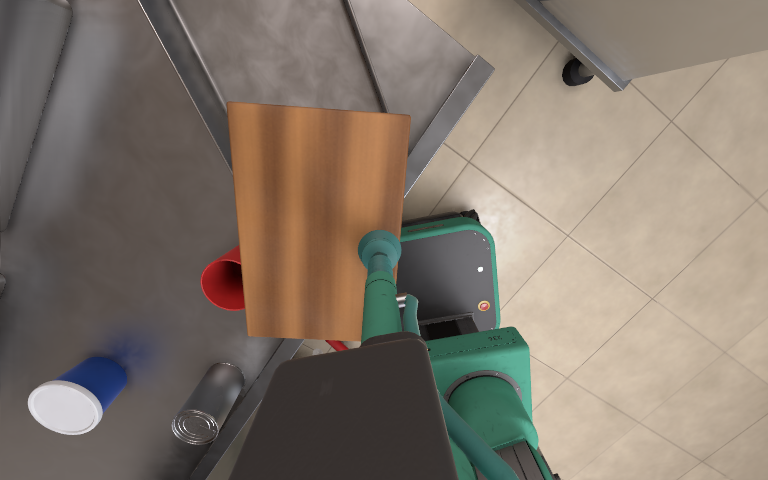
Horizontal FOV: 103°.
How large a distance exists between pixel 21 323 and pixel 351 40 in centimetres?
68.4

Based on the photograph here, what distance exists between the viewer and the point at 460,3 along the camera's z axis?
44.52 inches

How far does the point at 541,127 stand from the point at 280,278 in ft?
4.477

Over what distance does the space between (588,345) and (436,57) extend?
70.74 inches

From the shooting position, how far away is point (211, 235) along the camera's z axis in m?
0.462

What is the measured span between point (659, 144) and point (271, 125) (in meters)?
1.699

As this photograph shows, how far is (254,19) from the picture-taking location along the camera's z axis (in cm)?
37.1

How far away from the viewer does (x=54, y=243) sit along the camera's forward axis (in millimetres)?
461

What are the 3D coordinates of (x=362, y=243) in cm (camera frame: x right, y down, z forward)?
(-1.6, 0.3, 22.8)

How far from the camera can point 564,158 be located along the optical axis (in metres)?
1.320

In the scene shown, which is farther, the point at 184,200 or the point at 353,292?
the point at 184,200

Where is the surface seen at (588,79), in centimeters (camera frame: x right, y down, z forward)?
(77.5, -60.8, 116.7)

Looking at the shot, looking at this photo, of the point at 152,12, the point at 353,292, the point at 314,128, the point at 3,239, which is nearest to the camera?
the point at 314,128

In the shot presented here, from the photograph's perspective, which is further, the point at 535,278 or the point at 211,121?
the point at 535,278

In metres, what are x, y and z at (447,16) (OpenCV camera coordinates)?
(0.236, -0.829, 1.143)

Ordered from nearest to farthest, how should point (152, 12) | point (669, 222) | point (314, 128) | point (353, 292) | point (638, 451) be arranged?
point (314, 128) → point (353, 292) → point (152, 12) → point (669, 222) → point (638, 451)

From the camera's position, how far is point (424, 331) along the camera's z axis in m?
1.208

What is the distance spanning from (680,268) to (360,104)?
1.868 meters

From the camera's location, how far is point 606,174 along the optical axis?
1346 millimetres

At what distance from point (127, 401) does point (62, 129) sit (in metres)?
0.468

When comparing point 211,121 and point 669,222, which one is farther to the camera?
point 669,222

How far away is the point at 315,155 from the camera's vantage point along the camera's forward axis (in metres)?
0.209

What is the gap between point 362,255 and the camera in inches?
8.60
